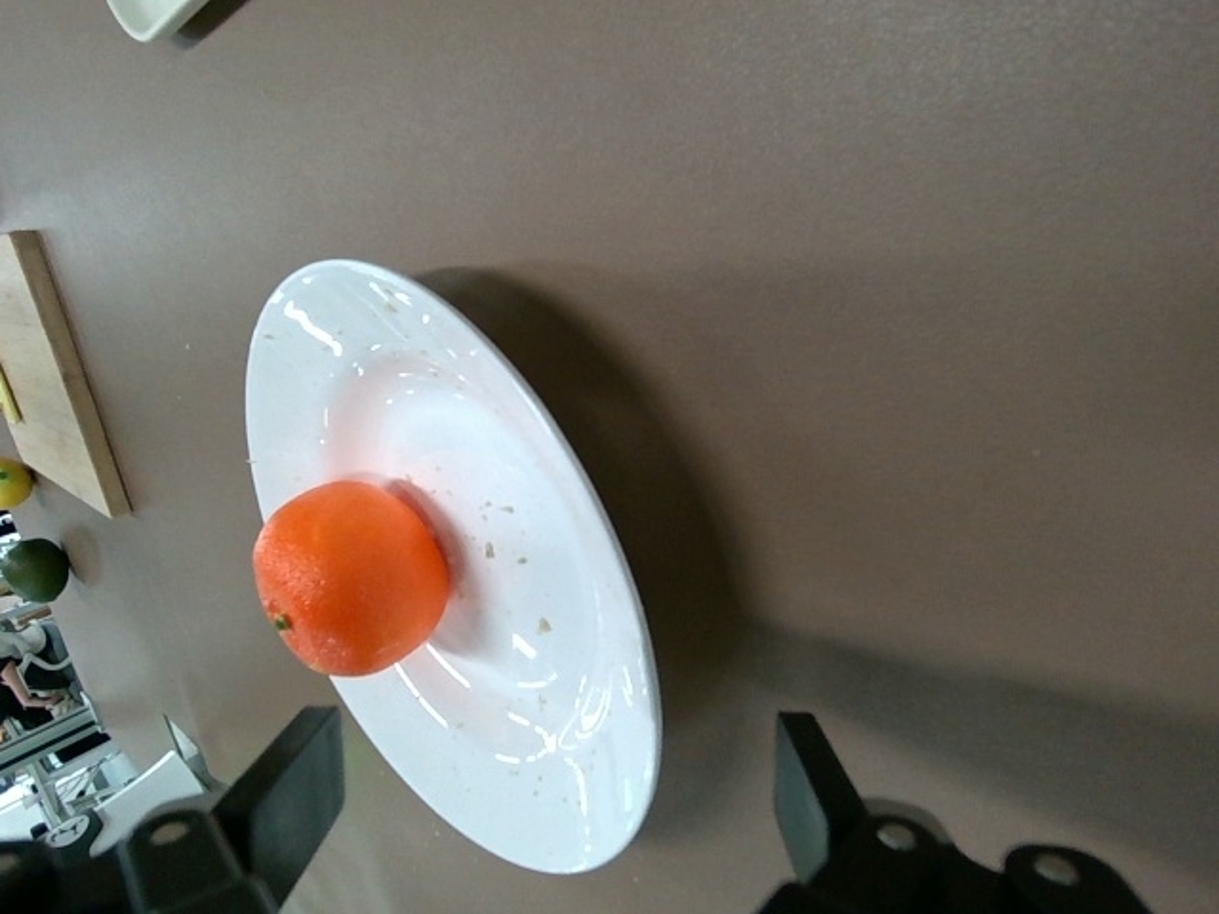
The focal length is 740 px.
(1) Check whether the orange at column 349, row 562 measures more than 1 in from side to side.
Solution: Yes
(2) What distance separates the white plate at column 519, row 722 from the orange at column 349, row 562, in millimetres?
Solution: The distance is about 90 mm.
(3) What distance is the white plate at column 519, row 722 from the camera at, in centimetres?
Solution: Depth: 28.6 cm.
